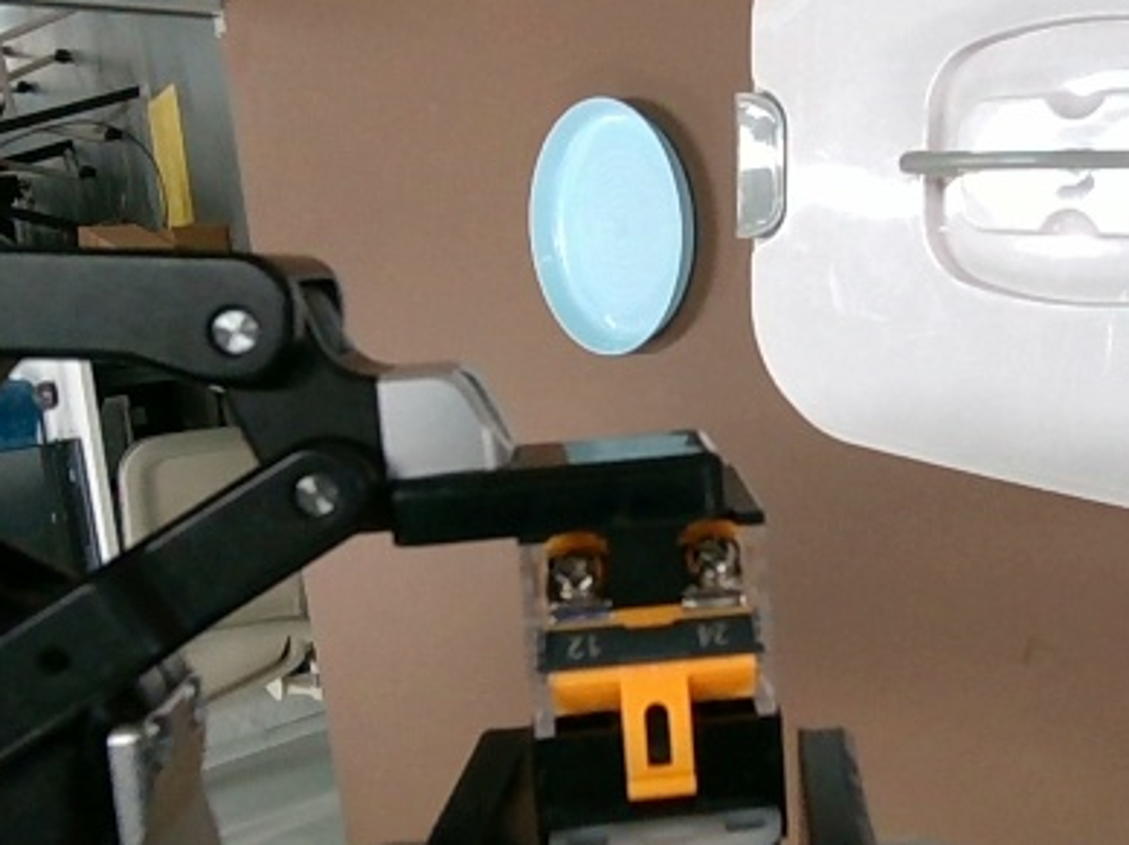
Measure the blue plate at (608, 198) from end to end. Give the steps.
Physical span ≈ 17.7 cm
Edges: (612, 100), (612, 352)
Span in the image = 352 - 100 = 252 px
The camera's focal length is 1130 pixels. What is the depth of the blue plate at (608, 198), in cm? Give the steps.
Distance = focal length · physical span / span in the image = 1130 · 17.7 / 252 = 79.4 cm
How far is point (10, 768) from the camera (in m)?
0.124
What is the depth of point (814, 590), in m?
0.721
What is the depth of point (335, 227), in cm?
116.3
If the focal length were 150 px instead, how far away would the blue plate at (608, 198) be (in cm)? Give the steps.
Distance = focal length · physical span / span in the image = 150 · 17.7 / 252 = 10.5 cm
